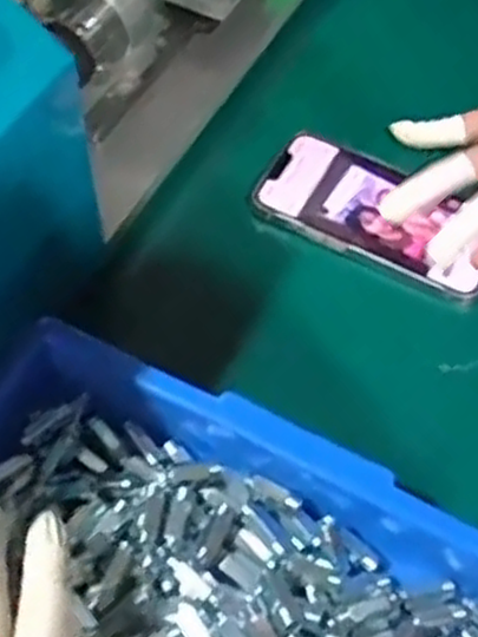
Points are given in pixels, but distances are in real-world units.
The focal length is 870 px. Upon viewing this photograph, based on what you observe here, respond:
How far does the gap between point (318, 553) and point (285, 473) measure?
39mm

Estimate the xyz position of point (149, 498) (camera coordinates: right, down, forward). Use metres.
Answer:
(-0.041, 0.083, 0.416)

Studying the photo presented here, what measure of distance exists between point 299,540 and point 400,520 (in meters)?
0.051

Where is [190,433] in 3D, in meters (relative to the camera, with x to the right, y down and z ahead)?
(-0.023, 0.056, 0.436)

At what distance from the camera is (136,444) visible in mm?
440

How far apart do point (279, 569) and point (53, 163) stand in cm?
20.7

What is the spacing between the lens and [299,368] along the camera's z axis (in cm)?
50.1

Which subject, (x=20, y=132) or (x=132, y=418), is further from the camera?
(x=132, y=418)

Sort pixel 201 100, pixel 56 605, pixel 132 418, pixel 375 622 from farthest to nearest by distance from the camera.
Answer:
pixel 201 100
pixel 132 418
pixel 375 622
pixel 56 605

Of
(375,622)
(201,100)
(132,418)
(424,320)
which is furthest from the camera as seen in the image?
(201,100)

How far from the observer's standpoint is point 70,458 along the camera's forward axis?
1.416ft

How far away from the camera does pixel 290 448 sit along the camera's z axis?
1.352 ft

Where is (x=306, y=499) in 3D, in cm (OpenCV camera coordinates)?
(3.2, 8.6, 42.4)

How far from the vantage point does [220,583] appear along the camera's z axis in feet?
1.316

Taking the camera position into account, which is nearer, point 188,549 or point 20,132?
point 20,132

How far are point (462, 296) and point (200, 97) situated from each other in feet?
0.724

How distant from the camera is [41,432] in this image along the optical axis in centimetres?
43.2

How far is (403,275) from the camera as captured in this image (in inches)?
19.92

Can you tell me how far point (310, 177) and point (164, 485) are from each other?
0.703 feet

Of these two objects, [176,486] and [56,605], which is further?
[176,486]

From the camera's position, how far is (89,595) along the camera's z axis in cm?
39.2

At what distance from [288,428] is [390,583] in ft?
0.273

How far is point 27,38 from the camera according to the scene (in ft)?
1.162
